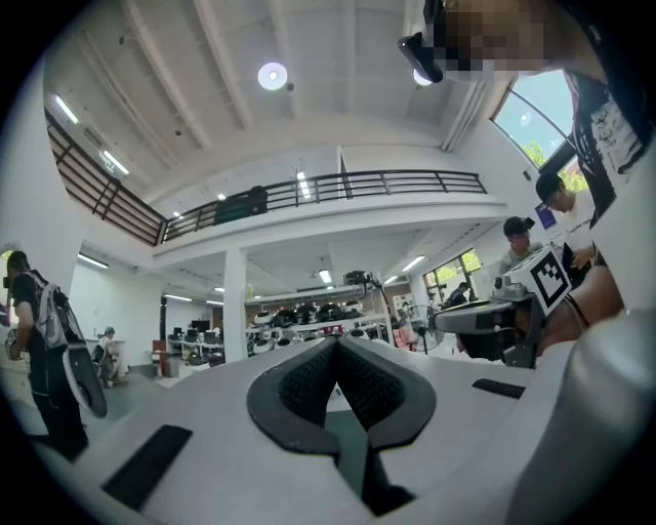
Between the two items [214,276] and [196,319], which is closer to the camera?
[214,276]

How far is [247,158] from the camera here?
3076 millimetres

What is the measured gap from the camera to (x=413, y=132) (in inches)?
126.25

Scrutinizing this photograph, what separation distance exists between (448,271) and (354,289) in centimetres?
511.2

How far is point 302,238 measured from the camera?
2.20 m

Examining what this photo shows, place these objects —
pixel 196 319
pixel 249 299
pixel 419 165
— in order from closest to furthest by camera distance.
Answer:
pixel 249 299, pixel 419 165, pixel 196 319

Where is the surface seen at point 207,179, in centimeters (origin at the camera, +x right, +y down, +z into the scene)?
(-452.7, -297.2, 442.6)

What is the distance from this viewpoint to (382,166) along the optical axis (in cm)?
304.3

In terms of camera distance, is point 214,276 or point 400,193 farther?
point 214,276

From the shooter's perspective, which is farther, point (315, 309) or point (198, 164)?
point (198, 164)

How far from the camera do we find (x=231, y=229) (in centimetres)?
219.1

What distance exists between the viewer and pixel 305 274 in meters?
4.68

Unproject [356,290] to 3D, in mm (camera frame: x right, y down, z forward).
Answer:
(339, 402, 2023)

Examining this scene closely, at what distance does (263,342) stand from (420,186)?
152.35 inches

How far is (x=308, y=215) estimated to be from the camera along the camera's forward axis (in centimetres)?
218.1

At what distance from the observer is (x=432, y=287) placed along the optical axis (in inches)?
245.54

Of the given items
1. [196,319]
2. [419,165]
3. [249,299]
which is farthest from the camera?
[196,319]

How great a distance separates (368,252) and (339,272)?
129.2 cm

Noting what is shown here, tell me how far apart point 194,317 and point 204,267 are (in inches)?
185.49

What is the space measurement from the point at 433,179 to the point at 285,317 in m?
3.77

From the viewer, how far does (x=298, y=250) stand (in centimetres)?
320.6

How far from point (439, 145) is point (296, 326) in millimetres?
5420

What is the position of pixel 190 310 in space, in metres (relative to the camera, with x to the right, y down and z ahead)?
(-6.357, 2.248, 5.406)
